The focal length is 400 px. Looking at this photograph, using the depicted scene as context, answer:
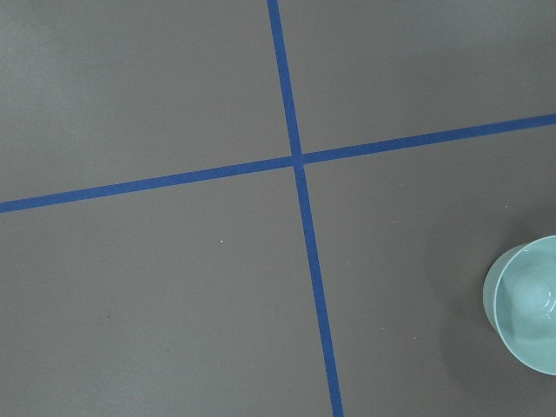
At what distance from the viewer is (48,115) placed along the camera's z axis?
0.400 metres

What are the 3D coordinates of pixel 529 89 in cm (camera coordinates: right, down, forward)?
(24.4, -11.7, 39.0)

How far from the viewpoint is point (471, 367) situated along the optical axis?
394 mm

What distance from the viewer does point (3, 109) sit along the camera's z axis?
1.315 ft

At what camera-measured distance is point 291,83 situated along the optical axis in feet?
1.295

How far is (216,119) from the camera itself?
0.396m

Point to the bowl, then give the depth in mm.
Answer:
[529, 304], 389 mm

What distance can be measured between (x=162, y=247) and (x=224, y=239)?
62 mm

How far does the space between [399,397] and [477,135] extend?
10.53 inches

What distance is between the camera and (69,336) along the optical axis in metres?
0.401

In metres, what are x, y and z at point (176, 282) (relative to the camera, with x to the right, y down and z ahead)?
(-0.100, 0.072, 0.399)

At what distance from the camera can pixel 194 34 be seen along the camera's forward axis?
0.396m

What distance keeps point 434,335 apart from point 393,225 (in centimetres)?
11.5

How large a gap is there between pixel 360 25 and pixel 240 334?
32.4 centimetres

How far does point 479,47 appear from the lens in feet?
1.280
